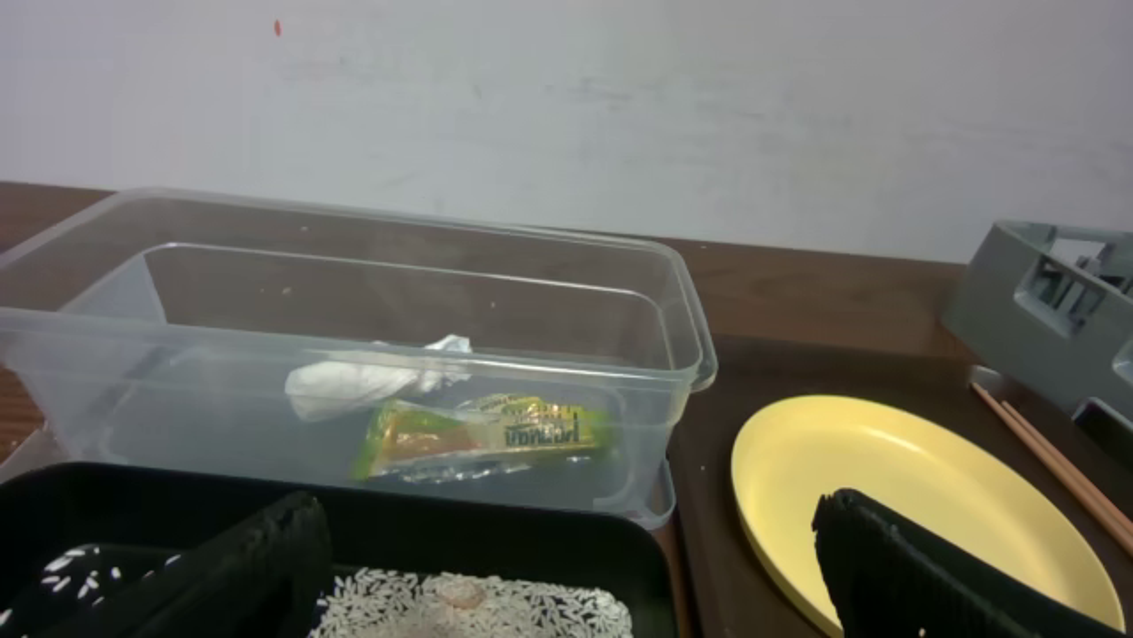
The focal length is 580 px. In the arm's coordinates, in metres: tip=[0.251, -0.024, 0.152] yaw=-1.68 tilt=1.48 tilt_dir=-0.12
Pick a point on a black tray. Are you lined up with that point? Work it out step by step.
Black tray: pixel (144, 513)
Going straight down, the gripper lands: below the image
Error right in the image ≈ -0.164 m
Error up in the image ≈ 0.100 m
Image right, in the arm's axes = (cos(yaw), sin(yaw)) = (cos(-1.68), sin(-1.68)) = (-0.109, -0.994)
Image up, in the arm's axes = (-sin(yaw), cos(yaw)) = (0.994, -0.109)
Move = error right · image right + error up · image up = -0.164 · (-0.109, -0.994) + 0.100 · (0.994, -0.109) = (0.117, 0.152) m
New position = tip + move = (0.251, -0.024) + (0.117, 0.152) = (0.368, 0.128) m
Length of the move = √(0.117² + 0.152²) = 0.192 m
Lined up (within 0.02 m)? 0.192 ≥ 0.02, so no
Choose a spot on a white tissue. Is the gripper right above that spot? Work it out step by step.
White tissue: pixel (331, 389)
Going straight down, the gripper lands: below the image
Error right in the image ≈ -0.092 m
Error up in the image ≈ 0.133 m
Image right, in the arm's axes = (cos(yaw), sin(yaw)) = (cos(-1.68), sin(-1.68)) = (-0.109, -0.994)
Image up, in the arm's axes = (-sin(yaw), cos(yaw)) = (0.994, -0.109)
Move = error right · image right + error up · image up = -0.092 · (-0.109, -0.994) + 0.133 · (0.994, -0.109) = (0.142, 0.077) m
New position = tip + move = (0.251, -0.024) + (0.142, 0.077) = (0.393, 0.053) m
Length of the move = √(0.142² + 0.077²) = 0.162 m
Lined up (within 0.02 m)? 0.162 ≥ 0.02, so no
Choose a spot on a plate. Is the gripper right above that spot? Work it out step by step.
Plate: pixel (820, 443)
Going straight down, the gripper lands: below the image
Error right in the image ≈ 0.179 m
Error up in the image ≈ 0.205 m
Image right, in the arm's axes = (cos(yaw), sin(yaw)) = (cos(-1.68), sin(-1.68)) = (-0.109, -0.994)
Image up, in the arm's axes = (-sin(yaw), cos(yaw)) = (0.994, -0.109)
Move = error right · image right + error up · image up = 0.179 · (-0.109, -0.994) + 0.205 · (0.994, -0.109) = (0.184, -0.200) m
New position = tip + move = (0.251, -0.024) + (0.184, -0.200) = (0.435, -0.224) m
Length of the move = √(0.184² + (-0.200)²) = 0.272 m
Lined up (within 0.02 m)? 0.272 ≥ 0.02, so no
